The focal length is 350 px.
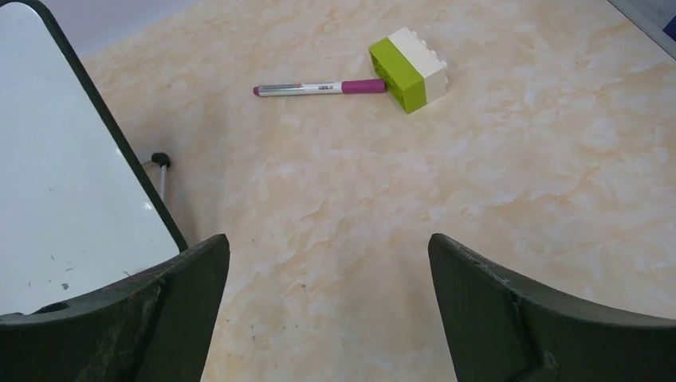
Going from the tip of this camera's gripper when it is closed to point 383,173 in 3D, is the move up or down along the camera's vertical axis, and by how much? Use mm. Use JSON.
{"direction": "up", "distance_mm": 36}

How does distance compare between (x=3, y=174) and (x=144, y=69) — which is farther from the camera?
(x=144, y=69)

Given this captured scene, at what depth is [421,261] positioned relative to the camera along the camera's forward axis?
244 millimetres

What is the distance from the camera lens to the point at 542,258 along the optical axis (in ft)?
0.728

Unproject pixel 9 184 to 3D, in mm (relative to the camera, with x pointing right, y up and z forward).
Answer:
(-244, 7, 253)

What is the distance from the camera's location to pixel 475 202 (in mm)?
251

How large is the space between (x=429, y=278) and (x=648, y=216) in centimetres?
14.2

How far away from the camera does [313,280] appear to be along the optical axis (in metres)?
0.261

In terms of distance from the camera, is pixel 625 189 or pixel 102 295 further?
pixel 625 189

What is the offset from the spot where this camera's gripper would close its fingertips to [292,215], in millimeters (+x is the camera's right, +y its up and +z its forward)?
(-35, 2, 143)

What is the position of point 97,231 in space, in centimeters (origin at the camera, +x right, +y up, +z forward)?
(-18.7, -2.9, 26.5)

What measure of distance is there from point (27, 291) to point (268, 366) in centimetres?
22.1

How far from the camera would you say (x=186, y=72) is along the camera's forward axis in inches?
16.83

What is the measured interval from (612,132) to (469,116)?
9.8 centimetres

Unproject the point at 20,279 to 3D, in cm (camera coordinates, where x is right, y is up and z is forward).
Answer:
(-26.5, -7.2, 28.4)

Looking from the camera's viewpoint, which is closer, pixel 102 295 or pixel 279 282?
pixel 102 295

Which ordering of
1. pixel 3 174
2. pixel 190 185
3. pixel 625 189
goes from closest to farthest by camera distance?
pixel 625 189
pixel 3 174
pixel 190 185

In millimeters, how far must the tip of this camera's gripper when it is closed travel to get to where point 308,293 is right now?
123

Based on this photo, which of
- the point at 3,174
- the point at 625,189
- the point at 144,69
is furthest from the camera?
the point at 144,69

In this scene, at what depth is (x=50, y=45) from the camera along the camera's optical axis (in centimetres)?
21.9

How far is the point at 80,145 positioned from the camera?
241 mm

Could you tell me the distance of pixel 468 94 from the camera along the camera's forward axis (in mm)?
293

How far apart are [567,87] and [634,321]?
0.873 ft

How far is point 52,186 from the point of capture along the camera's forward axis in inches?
9.97

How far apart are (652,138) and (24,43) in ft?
1.387

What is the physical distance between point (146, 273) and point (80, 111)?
202mm

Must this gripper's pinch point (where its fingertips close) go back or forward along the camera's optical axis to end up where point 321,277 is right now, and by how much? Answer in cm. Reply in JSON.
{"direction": "forward", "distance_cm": 11.1}
